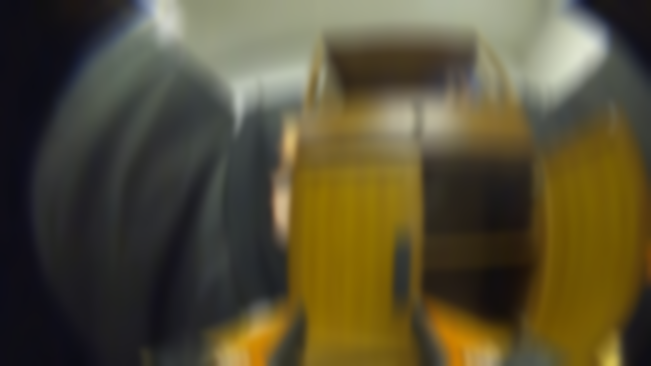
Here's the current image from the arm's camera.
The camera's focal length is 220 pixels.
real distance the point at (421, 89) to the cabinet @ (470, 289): 97.7 cm.
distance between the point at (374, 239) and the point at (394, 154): 20.3 cm.
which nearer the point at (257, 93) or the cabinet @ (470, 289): The cabinet @ (470, 289).
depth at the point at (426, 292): 64.5 cm.
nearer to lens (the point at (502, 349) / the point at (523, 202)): The point at (502, 349).
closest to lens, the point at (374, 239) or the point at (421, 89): The point at (374, 239).
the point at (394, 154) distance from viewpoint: 43.8 cm.
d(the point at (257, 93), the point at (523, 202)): 163.8 cm.
